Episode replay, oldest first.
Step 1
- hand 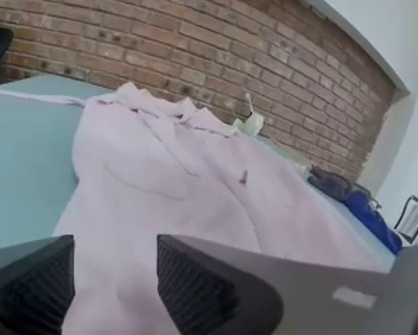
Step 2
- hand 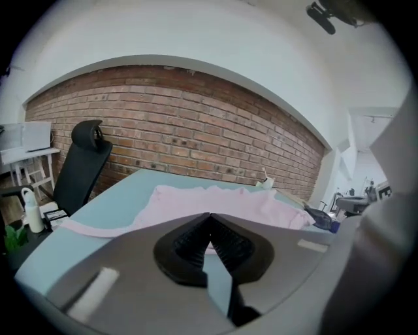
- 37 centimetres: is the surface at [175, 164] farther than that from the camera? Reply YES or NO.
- YES
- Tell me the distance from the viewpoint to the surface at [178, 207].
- 28.8 centimetres
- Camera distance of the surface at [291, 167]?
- 81.6 centimetres
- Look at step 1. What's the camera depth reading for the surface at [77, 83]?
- 62.3 centimetres
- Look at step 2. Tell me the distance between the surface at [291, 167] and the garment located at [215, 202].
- 93.9 centimetres
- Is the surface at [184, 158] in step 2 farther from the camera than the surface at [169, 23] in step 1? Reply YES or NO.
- NO
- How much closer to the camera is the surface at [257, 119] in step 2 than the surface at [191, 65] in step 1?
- 18.9 centimetres
